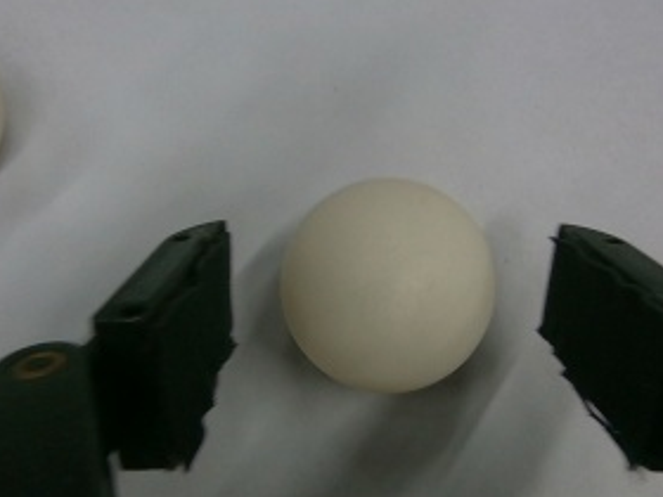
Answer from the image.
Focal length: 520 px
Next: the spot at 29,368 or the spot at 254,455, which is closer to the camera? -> The spot at 29,368.
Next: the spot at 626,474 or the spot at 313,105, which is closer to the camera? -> The spot at 626,474.
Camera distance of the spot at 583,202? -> About 12.8 centimeters.
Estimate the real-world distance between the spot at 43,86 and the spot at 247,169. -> About 5.8 centimeters.
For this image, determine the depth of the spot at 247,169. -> About 12.7 centimeters.
